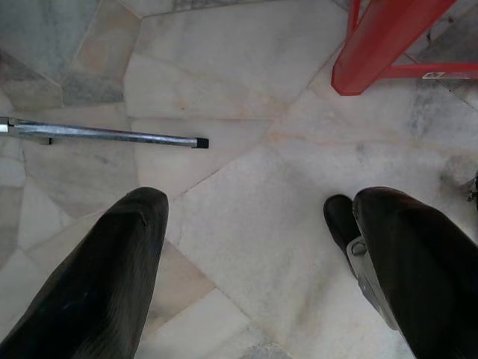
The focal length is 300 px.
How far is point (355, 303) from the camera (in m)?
0.632
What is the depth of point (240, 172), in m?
0.660
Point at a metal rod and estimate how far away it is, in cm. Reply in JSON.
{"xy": [19, 127], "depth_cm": 40.9}
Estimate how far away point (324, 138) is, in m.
0.631
